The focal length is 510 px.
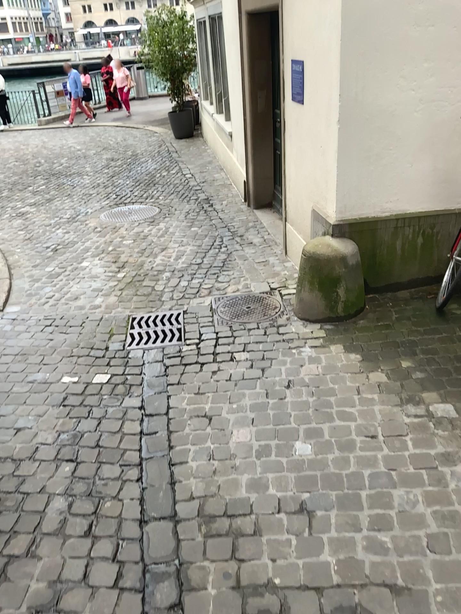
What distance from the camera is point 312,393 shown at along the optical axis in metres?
2.59

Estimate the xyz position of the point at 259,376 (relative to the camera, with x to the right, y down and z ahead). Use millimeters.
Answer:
(163, 417, 2797)

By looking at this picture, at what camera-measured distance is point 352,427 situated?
2.30 meters

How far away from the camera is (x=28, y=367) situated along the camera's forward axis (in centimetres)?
307

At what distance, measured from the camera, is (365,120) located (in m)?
3.02

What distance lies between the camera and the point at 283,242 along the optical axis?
189 inches

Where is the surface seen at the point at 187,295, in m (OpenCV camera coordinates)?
(-0.32, -0.04, 3.93)

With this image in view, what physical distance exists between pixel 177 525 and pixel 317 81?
8.80ft

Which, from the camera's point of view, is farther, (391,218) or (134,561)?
(391,218)

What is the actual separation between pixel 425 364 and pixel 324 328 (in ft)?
2.28

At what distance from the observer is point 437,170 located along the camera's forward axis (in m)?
3.22

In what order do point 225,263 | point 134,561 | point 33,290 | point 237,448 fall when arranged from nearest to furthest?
point 134,561, point 237,448, point 33,290, point 225,263

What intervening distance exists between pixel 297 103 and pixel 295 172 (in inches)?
20.6

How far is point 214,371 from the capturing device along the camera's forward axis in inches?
114

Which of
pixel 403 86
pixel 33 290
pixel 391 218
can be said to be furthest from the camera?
pixel 33 290

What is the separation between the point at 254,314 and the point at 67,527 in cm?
196

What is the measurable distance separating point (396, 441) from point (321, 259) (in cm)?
135

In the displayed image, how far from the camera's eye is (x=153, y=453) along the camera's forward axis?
2.30 m

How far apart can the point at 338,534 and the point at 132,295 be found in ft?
8.57

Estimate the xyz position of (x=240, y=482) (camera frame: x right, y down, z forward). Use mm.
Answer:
(43, 732, 2061)

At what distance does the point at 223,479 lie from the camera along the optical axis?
209 centimetres

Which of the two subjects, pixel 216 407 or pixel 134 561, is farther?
pixel 216 407

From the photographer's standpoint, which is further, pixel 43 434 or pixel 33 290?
pixel 33 290
